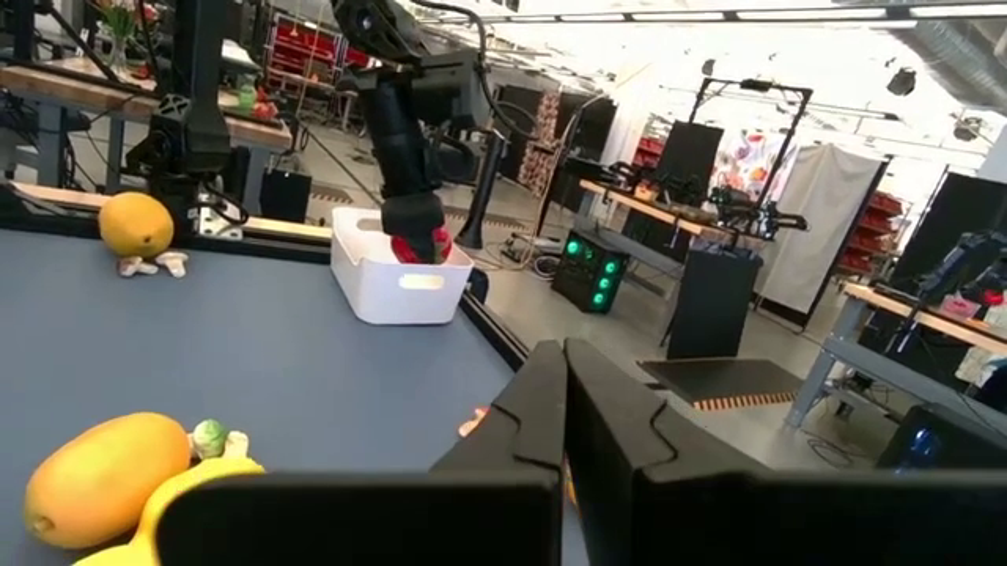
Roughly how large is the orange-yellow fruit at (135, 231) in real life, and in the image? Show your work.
Actual span: about 6.9 cm
Edges: (135, 192), (135, 255)
Span in pixels = 255 - 192 = 63 px
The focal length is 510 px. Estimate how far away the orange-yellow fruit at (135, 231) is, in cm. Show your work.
Depth = focal length * actual span / span in pixels = 510 * 6.9 / 63 = 55.9 cm
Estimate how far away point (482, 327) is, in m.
0.661
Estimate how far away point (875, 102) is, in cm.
473.8
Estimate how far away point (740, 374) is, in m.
3.429
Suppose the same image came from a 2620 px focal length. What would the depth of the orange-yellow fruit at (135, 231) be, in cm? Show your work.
Depth = focal length * actual span / span in pixels = 2620 * 6.9 / 63 = 287.0 cm
